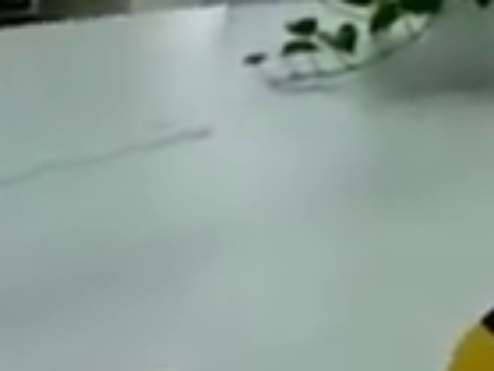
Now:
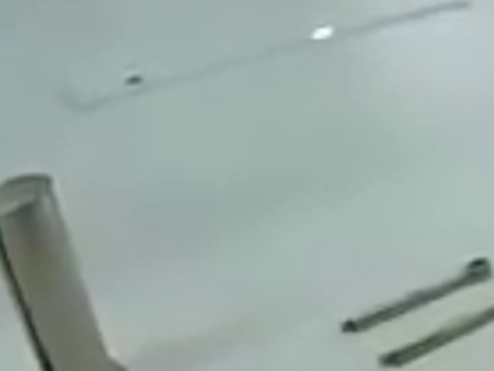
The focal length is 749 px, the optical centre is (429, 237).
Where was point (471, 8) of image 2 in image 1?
[213, 136]
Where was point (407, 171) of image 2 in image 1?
[128, 297]
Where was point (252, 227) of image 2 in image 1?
[7, 339]
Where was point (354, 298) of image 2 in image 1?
out of view
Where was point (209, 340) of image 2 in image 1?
out of view
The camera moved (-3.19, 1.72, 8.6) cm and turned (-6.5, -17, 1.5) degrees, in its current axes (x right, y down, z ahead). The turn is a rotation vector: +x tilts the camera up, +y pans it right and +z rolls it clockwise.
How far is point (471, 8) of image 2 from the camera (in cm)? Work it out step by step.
Match in image 1: (213, 136)
Lens distortion: too large to triangulate
Depth ≈ 54.3 cm
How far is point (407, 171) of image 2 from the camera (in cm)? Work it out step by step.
Match in image 1: (128, 297)
Lens distortion: too large to triangulate
Depth ≈ 30.5 cm
